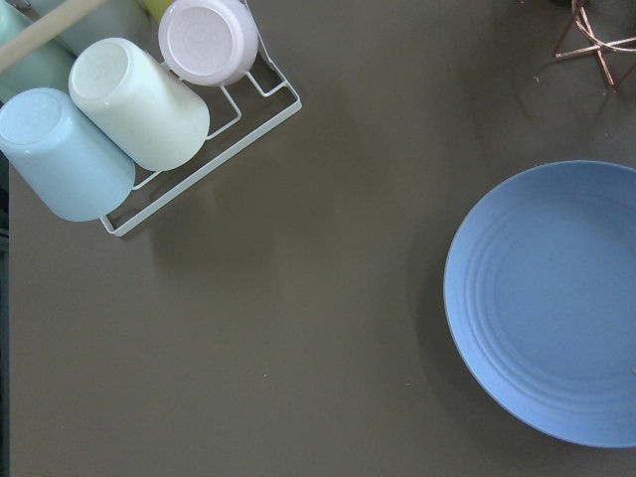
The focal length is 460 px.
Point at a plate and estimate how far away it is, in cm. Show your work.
Location: (540, 277)
Edge pixels: (540, 166), (540, 429)
Apparent span = 429 − 166 = 263 px
Actual span ≈ 21.3 cm
Depth = focal length × actual span ÷ apparent span = 460 × 21.3 ÷ 263 = 37.3 cm
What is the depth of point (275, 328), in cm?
42.2
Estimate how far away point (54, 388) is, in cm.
43.9
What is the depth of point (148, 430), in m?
0.417
